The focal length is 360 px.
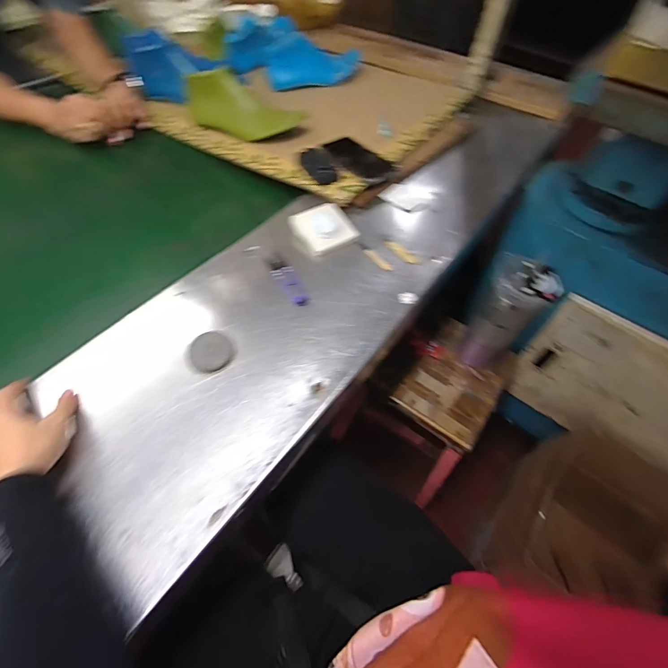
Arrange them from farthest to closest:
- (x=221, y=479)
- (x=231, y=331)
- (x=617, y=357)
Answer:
(x=617, y=357)
(x=231, y=331)
(x=221, y=479)

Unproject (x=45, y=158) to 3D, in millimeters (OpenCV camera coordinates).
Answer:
(-617, -375, 761)

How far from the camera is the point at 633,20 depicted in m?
0.428

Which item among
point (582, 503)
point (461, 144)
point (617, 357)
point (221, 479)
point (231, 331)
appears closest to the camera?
point (221, 479)

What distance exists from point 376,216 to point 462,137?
1.097ft

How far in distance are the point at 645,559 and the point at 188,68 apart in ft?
5.374

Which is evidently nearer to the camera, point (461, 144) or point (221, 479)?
point (221, 479)

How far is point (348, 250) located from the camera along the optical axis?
57.3 centimetres

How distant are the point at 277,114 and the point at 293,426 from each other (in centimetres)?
65.8

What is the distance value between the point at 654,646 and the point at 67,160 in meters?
1.087

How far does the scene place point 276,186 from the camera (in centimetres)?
66.4

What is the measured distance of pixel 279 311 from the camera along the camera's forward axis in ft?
1.645

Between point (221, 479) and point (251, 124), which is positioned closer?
point (221, 479)

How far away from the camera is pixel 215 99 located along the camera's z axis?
73.3cm

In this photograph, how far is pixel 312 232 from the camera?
57.7 cm

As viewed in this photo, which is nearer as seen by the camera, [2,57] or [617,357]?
[617,357]

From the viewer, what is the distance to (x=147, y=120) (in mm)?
788

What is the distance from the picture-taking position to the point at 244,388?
43.4 centimetres

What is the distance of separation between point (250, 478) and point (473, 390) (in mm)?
530

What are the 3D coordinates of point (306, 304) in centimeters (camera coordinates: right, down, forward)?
(-3.9, -4.2, 51.0)

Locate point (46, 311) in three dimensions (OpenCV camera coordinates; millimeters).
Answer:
(-443, -35, 549)

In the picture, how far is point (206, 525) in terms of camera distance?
34.8cm

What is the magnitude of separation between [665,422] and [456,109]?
0.808m
